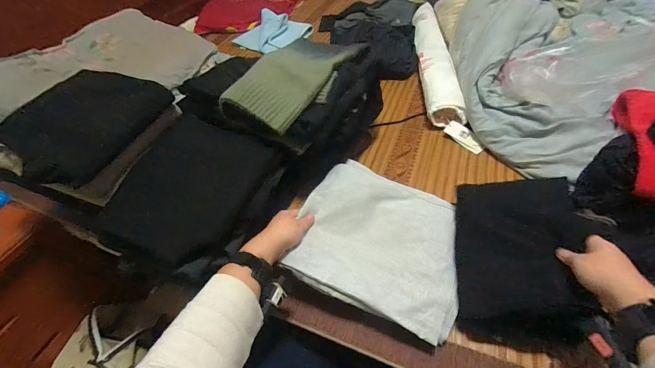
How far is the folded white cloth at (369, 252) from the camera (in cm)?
55.2
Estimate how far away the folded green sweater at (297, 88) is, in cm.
62.4
